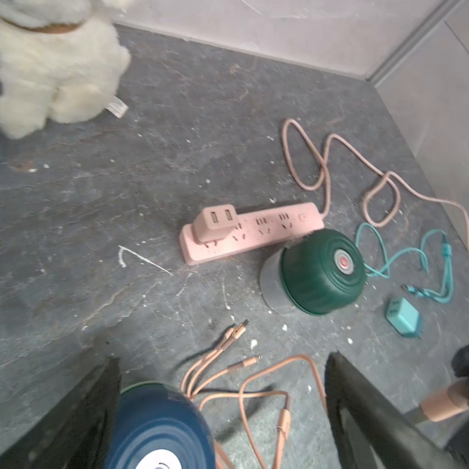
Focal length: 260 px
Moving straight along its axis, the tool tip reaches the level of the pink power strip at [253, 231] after 25.0cm.
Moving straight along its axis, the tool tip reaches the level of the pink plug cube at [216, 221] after 19.3cm.
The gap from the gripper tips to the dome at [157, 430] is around 10.3cm.
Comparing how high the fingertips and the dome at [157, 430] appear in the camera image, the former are higher.
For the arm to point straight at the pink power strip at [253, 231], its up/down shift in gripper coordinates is 8.0cm down.
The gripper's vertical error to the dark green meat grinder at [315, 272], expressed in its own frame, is 7.4cm down.
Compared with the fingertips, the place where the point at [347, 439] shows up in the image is lower.
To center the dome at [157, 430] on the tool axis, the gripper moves 4.0cm to the left and 9.1cm down.
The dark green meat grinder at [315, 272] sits 26.8cm from the camera.
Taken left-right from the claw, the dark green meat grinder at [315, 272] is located 9.6cm to the right.
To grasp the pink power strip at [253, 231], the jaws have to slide right.
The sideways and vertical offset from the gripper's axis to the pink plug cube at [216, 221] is 0.6cm to the left and 3.8cm down.
